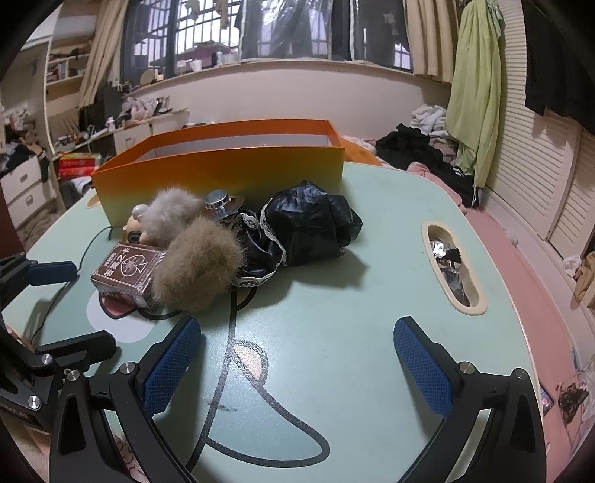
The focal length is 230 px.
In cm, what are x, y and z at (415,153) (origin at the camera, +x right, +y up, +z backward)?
(60.1, 50.5, -97.0)

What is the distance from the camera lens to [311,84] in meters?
1.152

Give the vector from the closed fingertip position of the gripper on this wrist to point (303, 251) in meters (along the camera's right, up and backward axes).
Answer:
(0.003, 0.038, -0.013)

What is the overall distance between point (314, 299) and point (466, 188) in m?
1.049

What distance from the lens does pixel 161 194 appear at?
0.144 metres

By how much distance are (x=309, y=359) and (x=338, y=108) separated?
150.1 centimetres

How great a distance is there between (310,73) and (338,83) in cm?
18.5

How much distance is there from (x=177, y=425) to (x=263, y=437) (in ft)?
0.135

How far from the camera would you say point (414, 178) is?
28.2 centimetres

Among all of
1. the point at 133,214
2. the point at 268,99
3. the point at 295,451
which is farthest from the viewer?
the point at 268,99

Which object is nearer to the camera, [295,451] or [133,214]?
[295,451]

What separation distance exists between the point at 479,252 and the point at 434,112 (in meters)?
1.377

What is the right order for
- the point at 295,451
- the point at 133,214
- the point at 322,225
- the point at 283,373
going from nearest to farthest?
the point at 295,451 → the point at 283,373 → the point at 322,225 → the point at 133,214

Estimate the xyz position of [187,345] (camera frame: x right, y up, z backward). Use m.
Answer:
(-0.052, -0.044, -0.093)

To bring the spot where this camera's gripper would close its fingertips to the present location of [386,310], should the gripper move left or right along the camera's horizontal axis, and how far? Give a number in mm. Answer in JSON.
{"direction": "right", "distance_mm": 53}

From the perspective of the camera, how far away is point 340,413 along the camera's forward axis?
8.3 centimetres

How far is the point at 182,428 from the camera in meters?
0.073

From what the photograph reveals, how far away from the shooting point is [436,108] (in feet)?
3.291

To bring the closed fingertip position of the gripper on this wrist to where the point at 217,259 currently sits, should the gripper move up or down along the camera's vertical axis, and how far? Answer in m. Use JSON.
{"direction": "up", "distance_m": 0.033}

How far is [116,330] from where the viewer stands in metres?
0.110

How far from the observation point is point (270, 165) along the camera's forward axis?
153 mm

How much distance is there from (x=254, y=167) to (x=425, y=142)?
126.5cm

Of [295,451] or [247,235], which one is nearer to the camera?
[295,451]

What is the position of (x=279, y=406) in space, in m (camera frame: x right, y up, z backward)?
(-0.008, -0.069, -0.087)

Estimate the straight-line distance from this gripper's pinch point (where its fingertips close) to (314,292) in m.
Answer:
0.019

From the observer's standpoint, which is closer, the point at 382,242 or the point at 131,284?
the point at 131,284

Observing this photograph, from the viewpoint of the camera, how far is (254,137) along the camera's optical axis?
0.825 feet
